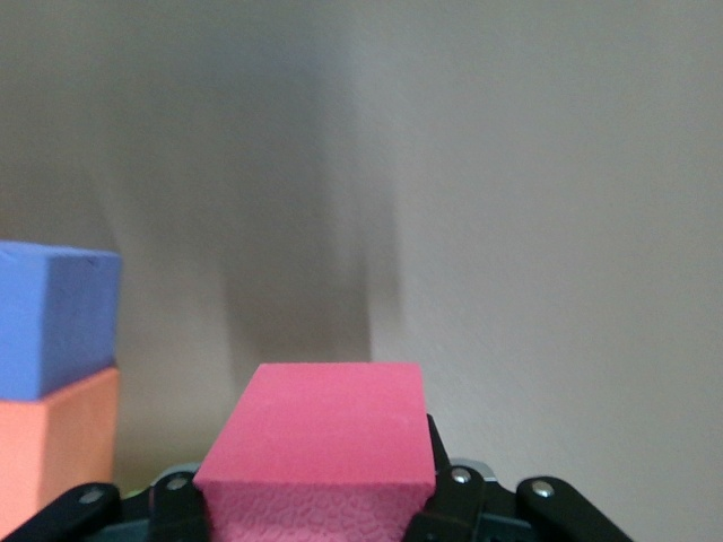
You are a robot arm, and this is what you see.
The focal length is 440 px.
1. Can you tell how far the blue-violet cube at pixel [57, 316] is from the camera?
17.8 cm.
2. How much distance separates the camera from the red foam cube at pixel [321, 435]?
12.7 cm.
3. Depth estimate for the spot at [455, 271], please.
23.7 cm.
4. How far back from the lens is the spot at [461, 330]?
23.8 cm.
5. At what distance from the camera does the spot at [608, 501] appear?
24.5 cm.
